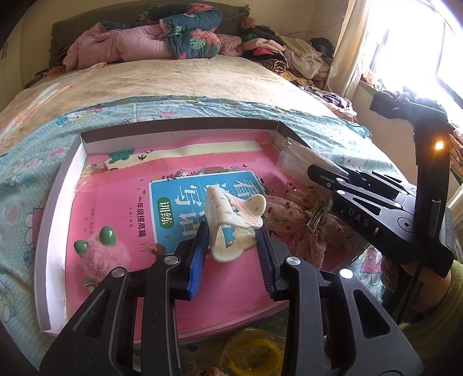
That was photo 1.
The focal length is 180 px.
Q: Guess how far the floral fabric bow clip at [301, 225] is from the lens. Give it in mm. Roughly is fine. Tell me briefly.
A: Close to 145 millimetres.
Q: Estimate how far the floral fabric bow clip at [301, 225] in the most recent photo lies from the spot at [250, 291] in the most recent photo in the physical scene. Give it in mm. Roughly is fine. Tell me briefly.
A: Just about 71 millimetres.
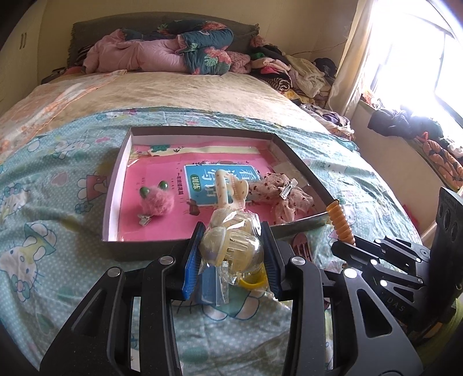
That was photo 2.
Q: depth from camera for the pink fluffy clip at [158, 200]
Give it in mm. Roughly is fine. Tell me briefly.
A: I'd estimate 182 millimetres.
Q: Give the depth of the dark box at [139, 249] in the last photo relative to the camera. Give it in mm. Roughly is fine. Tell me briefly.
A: It's about 138 millimetres away.
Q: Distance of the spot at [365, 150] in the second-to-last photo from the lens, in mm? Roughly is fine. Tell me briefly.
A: Estimated at 386 millimetres.
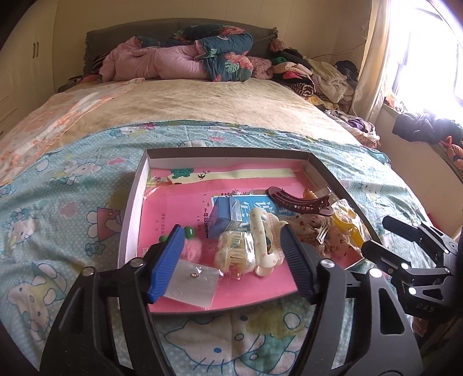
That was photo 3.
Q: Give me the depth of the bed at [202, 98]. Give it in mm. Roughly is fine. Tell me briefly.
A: The bed at [202, 98] sits about 596 millimetres away.
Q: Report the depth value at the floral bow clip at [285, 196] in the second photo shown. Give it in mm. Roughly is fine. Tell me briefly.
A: Somewhere near 238 millimetres.
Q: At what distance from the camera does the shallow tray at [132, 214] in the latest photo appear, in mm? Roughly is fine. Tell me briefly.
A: The camera is 173 millimetres from the shallow tray at [132, 214] in the latest photo.
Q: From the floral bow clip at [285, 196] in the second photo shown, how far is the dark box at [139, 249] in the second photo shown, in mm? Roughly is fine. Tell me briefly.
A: Roughly 192 millimetres in a straight line.
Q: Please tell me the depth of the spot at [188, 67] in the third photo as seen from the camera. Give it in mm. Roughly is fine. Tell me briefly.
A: 906 millimetres from the camera.
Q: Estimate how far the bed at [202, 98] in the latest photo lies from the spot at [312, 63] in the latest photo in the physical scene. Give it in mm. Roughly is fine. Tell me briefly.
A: Close to 1615 millimetres.
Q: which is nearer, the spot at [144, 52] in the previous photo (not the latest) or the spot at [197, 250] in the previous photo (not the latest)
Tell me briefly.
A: The spot at [197, 250] in the previous photo (not the latest) is in front.
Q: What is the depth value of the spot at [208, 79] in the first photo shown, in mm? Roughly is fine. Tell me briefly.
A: Depth: 501 millimetres.
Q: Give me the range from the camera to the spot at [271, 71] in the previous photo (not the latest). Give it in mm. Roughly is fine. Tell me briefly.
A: The spot at [271, 71] in the previous photo (not the latest) sits about 1387 millimetres away.
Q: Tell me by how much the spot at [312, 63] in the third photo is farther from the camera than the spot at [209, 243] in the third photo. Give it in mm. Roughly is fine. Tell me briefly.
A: I'd say 1250 millimetres.
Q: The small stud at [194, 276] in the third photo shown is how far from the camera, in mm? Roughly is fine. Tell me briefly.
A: It's about 134 millimetres away.
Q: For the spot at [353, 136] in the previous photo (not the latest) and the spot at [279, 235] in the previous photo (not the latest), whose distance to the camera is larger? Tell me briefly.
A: The spot at [353, 136] in the previous photo (not the latest) is the more distant one.
